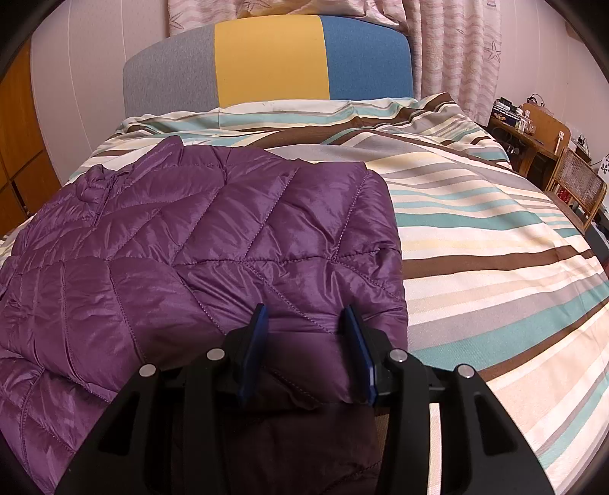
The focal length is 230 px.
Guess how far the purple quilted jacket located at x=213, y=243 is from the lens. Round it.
13 cm
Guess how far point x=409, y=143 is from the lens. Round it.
23 cm
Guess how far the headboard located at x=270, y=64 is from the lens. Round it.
56 cm
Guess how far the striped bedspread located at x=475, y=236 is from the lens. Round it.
16 cm
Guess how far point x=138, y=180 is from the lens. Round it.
20 cm
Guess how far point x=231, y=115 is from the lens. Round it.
59 cm
